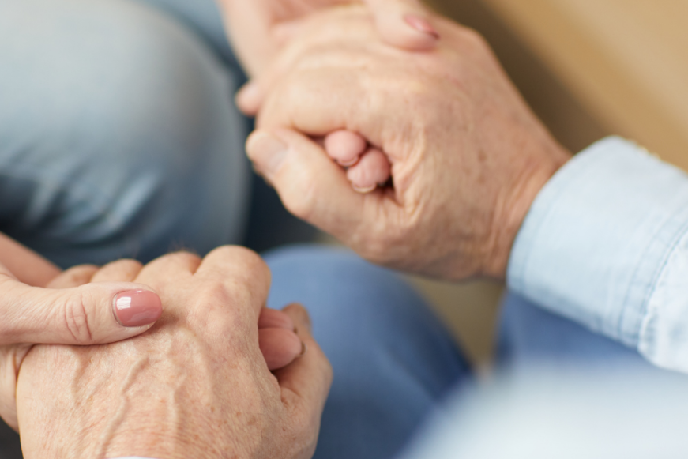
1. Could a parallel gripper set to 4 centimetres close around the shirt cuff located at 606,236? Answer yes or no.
No
